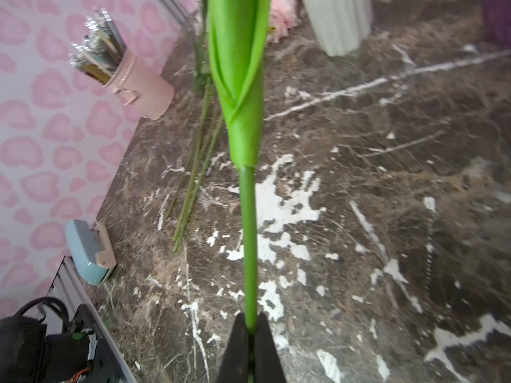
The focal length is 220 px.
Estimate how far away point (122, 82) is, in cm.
44.3
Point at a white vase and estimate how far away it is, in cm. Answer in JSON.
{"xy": [340, 18], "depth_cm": 23.3}
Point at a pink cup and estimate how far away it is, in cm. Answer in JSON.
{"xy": [142, 90], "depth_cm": 47.0}
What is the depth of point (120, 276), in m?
0.407
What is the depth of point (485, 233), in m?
0.153
